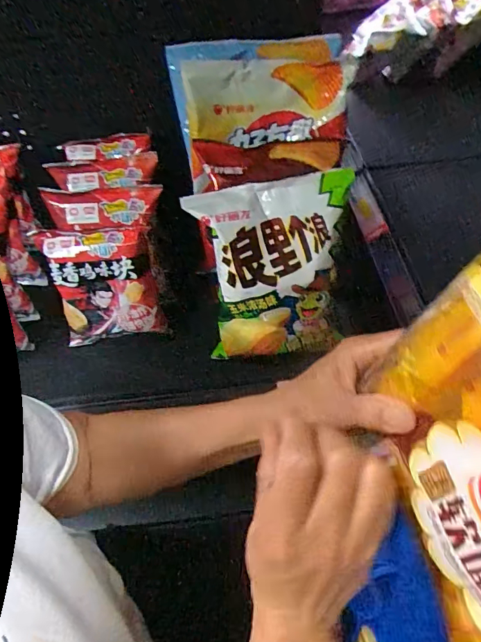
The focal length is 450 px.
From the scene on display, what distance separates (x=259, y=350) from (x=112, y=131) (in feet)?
1.240

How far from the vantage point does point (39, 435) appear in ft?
1.122

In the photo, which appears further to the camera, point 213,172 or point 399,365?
point 213,172

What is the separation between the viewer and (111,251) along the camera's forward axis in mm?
498

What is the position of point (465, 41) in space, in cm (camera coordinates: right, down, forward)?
(46.9, -58.3, 93.4)

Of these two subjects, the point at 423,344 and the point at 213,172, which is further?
the point at 213,172

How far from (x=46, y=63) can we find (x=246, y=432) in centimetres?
51.3

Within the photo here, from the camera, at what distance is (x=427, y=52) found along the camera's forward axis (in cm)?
95.1

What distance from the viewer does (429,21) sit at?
0.917 meters

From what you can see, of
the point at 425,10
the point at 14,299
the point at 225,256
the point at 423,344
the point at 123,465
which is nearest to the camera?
the point at 423,344

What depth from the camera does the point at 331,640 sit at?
0.902 feet

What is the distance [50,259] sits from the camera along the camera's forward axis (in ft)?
1.646

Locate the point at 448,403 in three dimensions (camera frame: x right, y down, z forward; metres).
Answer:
(0.115, 0.045, 0.247)

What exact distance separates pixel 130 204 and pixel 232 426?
0.306 metres

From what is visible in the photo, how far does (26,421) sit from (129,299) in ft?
0.742

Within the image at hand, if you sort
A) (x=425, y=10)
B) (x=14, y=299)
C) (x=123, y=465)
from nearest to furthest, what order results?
1. (x=123, y=465)
2. (x=14, y=299)
3. (x=425, y=10)

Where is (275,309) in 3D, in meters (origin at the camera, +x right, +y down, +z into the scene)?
(0.038, -0.012, 0.489)

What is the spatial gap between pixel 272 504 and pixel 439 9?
107.1 cm

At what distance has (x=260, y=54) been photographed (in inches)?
21.23

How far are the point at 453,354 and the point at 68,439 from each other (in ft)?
1.006

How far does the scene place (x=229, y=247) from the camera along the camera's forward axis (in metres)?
0.456

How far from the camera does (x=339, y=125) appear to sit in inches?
22.68

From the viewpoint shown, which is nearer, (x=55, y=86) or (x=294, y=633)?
(x=294, y=633)
